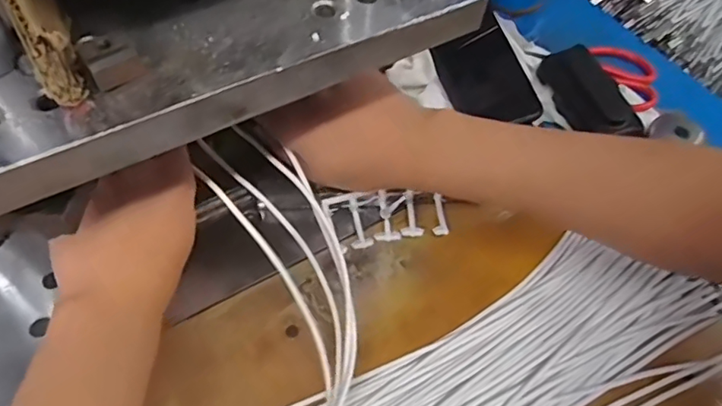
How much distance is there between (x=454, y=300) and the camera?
1.215ft

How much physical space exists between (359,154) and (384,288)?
3.73 inches

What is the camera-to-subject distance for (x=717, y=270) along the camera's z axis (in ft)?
1.024

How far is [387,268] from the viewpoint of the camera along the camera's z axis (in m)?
0.385

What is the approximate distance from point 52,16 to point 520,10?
1.300 ft

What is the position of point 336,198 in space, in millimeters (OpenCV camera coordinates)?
(-18, -4, 394)

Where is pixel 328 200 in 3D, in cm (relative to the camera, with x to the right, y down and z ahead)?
(-2.4, -0.2, 39.5)

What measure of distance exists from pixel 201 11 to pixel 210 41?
0.082 feet

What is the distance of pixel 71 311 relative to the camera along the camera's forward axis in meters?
0.277

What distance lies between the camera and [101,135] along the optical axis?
0.223 m

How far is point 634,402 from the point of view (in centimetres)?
33.7

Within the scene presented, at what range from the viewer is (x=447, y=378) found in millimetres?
338

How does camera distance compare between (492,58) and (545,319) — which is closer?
(545,319)

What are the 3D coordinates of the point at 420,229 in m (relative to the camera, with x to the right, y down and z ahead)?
(0.044, 0.020, 0.395)

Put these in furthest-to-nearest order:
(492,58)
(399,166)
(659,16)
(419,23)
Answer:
(492,58), (659,16), (399,166), (419,23)

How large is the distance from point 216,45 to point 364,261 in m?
0.190

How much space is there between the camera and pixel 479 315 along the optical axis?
1.184 feet

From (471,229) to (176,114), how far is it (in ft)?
0.759

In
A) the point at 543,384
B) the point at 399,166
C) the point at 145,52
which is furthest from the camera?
the point at 399,166

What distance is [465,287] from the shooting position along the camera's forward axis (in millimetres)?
374

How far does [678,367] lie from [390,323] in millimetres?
189

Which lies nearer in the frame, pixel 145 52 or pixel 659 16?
pixel 145 52

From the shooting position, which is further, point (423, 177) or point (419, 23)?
point (423, 177)
